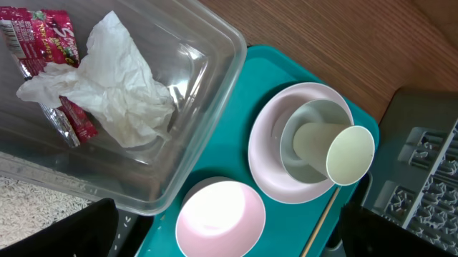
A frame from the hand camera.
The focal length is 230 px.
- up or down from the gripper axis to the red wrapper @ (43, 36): up
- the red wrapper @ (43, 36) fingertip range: 247 mm
